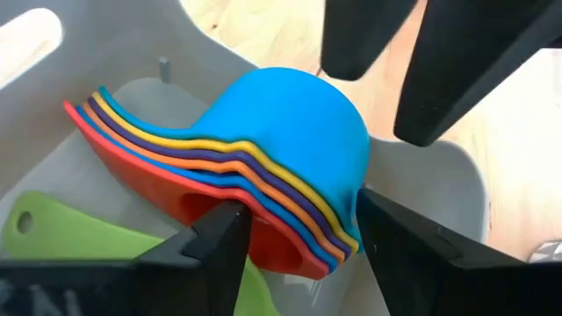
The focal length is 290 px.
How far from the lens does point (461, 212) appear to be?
11.9 centimetres

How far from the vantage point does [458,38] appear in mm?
87

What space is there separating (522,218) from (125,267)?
0.916ft

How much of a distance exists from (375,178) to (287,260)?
7.0 centimetres

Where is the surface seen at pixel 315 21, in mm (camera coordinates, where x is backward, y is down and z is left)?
(-244, -116, -30)

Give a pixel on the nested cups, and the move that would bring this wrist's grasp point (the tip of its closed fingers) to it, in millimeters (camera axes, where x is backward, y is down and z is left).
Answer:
[262,167], offset (19, -15, 16)

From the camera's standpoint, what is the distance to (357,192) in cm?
11.0

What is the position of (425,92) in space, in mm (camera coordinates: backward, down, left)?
(-87, -20, -44)

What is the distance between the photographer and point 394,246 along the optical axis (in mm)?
79

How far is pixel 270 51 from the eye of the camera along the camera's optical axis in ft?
0.710

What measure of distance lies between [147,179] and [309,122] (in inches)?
2.55

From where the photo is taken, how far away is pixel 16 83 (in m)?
0.117

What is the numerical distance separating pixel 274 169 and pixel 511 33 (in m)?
0.076

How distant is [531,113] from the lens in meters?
0.272

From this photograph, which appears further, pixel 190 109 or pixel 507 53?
pixel 190 109

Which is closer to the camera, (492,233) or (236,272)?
(236,272)

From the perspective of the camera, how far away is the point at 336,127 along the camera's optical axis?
10.4cm

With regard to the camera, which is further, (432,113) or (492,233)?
(492,233)
